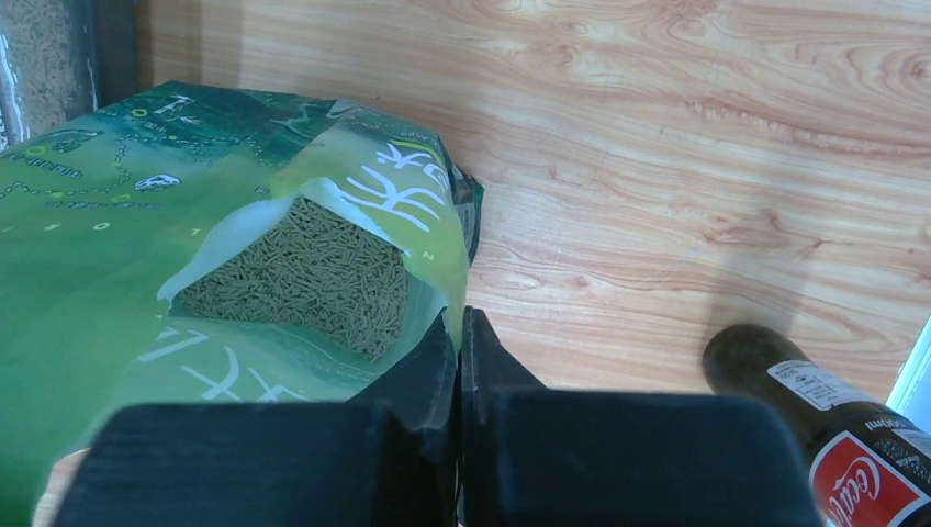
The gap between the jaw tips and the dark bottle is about 23 centimeters.
